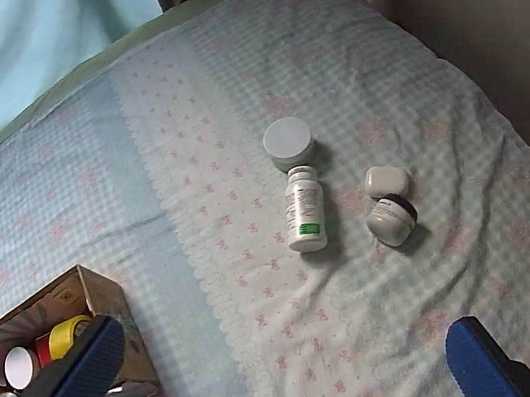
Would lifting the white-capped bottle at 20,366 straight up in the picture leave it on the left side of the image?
Yes.

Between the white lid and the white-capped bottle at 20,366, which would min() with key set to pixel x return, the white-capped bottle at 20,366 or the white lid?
The white-capped bottle.

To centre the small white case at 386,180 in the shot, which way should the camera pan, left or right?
Right.

